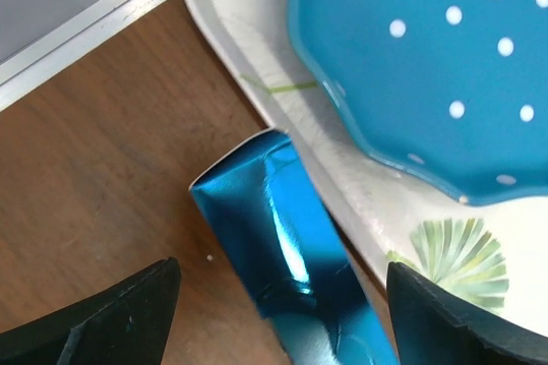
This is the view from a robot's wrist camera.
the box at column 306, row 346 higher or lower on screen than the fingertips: lower
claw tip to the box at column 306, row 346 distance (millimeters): 29
